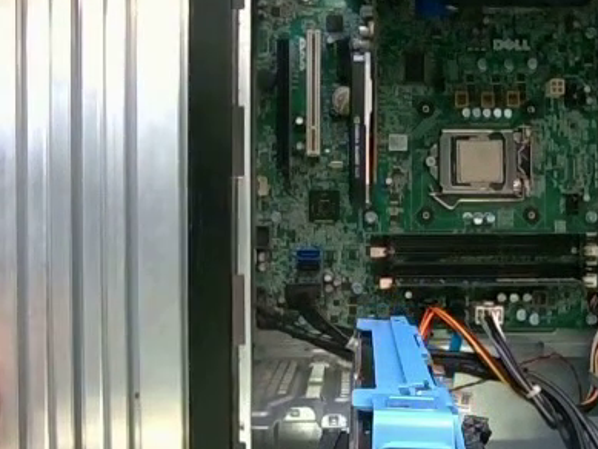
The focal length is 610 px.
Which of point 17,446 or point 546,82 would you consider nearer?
point 546,82

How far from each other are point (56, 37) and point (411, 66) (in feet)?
0.848

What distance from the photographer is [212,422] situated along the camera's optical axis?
27.4cm

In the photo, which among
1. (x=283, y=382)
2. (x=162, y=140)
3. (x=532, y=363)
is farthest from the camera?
(x=162, y=140)

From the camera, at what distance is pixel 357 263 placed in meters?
0.423

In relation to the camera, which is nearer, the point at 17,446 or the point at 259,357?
the point at 259,357

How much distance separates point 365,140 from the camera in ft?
1.162

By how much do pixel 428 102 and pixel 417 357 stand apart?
264 millimetres

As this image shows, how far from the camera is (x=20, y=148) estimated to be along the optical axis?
0.464 metres

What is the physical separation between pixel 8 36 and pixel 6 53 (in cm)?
1.2

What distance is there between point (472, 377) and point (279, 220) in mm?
166

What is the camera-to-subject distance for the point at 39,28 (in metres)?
0.461

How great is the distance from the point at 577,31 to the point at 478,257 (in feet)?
0.578

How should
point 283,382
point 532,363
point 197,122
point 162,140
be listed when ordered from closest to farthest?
1. point 197,122
2. point 283,382
3. point 532,363
4. point 162,140

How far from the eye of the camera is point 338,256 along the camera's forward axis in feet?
1.391

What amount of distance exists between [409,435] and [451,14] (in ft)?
1.179

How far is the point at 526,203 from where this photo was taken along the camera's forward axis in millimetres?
414

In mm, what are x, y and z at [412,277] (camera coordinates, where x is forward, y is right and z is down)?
(410, 78, 36)

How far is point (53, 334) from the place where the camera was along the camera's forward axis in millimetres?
463

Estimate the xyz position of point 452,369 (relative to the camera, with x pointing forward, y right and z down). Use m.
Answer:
(0.378, 0.097, 0.092)

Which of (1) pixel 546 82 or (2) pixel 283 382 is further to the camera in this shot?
(1) pixel 546 82

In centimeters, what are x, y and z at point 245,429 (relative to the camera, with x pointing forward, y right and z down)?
(28.0, -2.4, 9.3)

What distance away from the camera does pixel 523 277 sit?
408 millimetres
